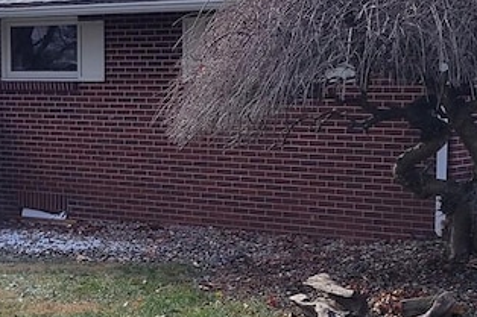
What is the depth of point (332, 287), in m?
7.785
